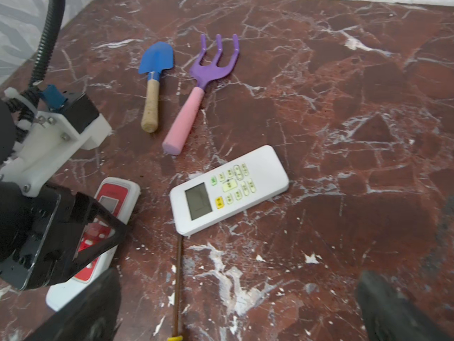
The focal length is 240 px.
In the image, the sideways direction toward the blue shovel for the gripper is left.
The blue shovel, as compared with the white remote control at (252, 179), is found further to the left in the image.
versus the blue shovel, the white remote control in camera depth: closer
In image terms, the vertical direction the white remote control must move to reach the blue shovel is up.
